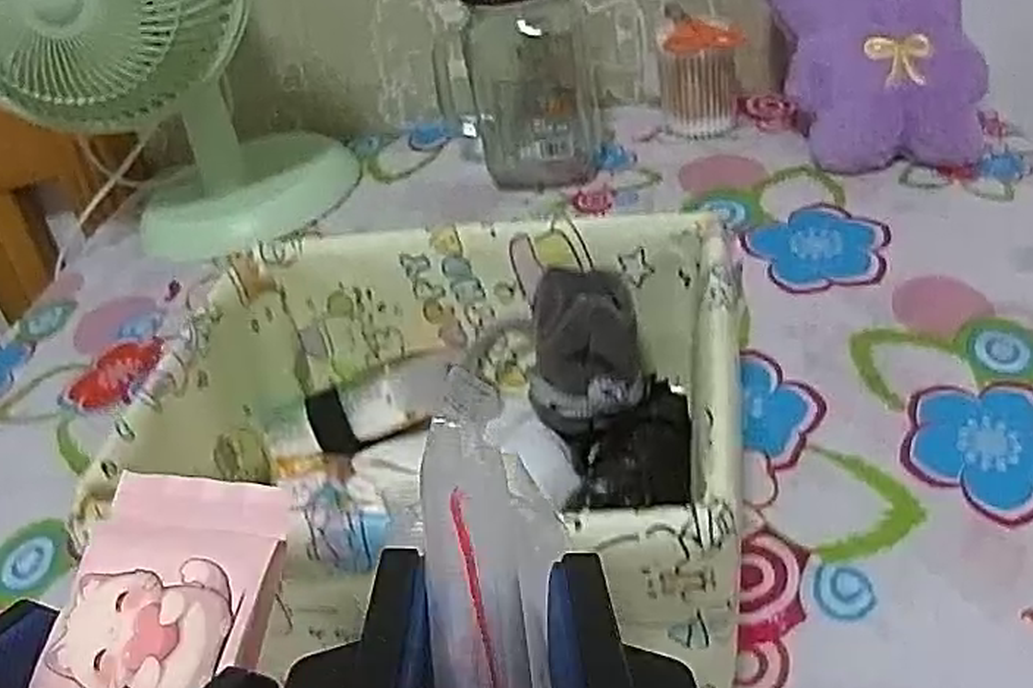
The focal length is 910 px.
Prompt: Two boxes are each made to snugly fit one item, the purple plush toy or the grey bundled cloth at <586, 332>. Which box is made for the grey bundled cloth at <586, 332>, the smaller box or the bigger box? Answer in JSON.
Response: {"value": "the smaller box"}

Prompt: Which side of centre would the purple plush toy appear on in a copy of this photo wrongly mirrored left-to-right twice, right or left? Answer in JSON.
Response: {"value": "right"}

Prompt: For someone behind the camera facing the same way, is the purple plush toy on their left-hand side? Answer in JSON.
Response: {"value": "no"}

